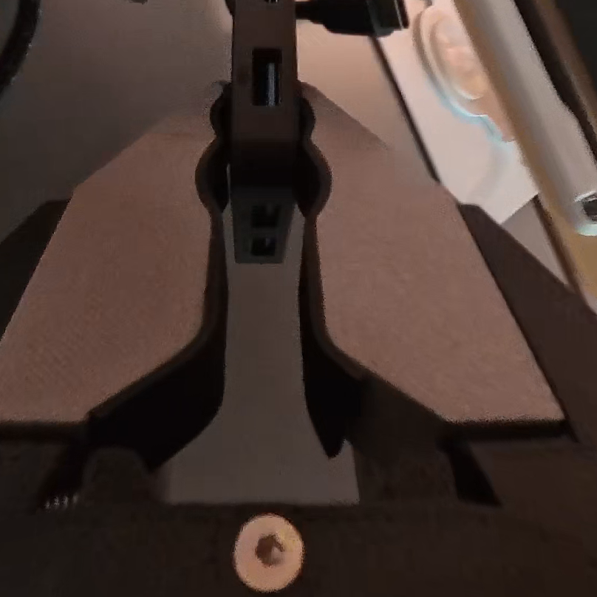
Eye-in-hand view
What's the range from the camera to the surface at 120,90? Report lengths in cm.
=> Roughly 20.5 cm.
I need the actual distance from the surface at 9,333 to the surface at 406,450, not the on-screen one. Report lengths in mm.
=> Roughly 49 mm in a straight line.
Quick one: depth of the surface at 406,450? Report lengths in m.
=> Depth: 0.074 m.
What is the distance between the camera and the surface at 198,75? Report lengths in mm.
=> Estimated at 234 mm.
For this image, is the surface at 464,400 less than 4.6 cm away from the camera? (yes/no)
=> no
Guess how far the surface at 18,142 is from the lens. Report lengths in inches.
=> The depth is 6.9 in.
